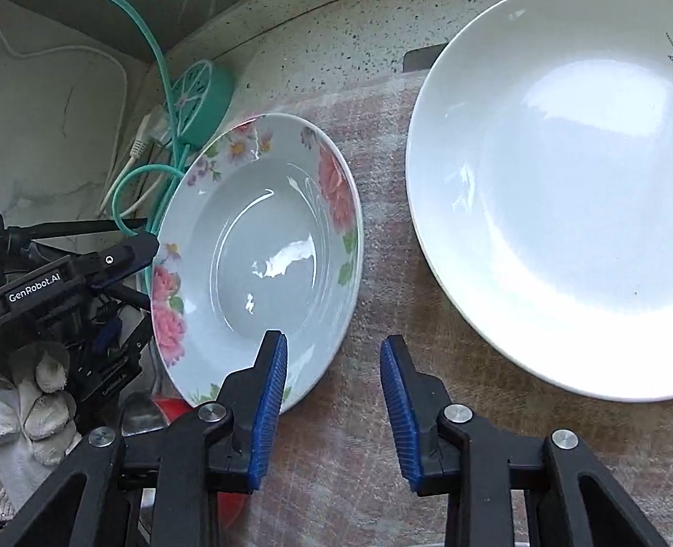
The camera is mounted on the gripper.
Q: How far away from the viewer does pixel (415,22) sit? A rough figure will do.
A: approximately 22cm
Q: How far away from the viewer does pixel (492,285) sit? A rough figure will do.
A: approximately 13cm
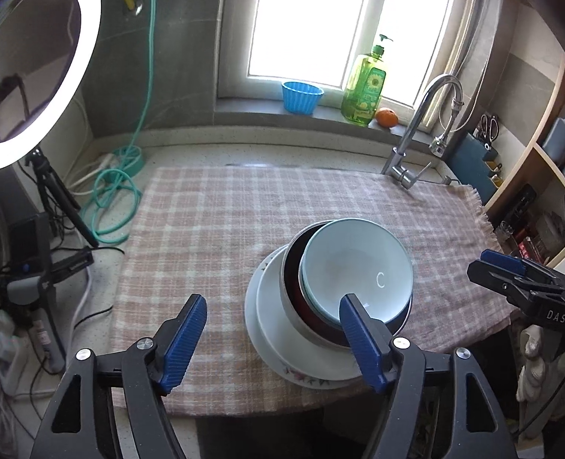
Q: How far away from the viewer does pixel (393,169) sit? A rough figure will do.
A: approximately 50cm
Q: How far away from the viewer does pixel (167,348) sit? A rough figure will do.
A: approximately 7cm
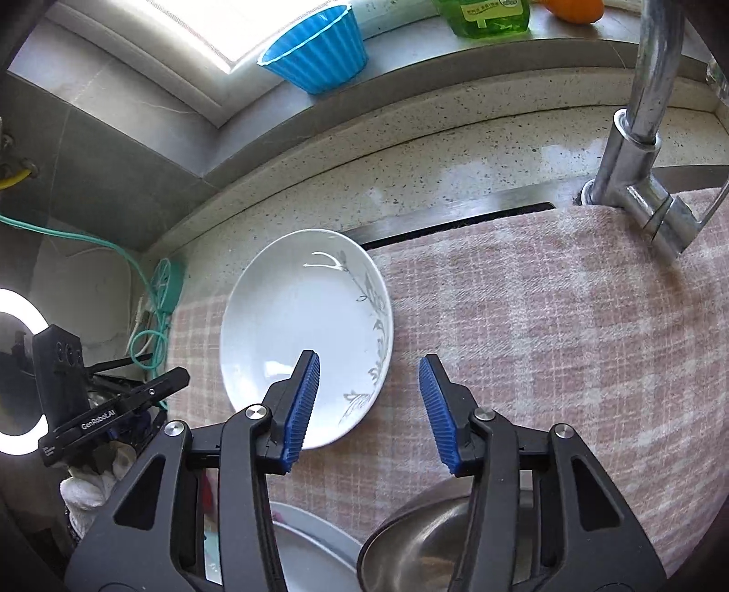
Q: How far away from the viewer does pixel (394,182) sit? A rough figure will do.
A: approximately 27cm
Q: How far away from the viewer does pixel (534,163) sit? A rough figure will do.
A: approximately 20cm
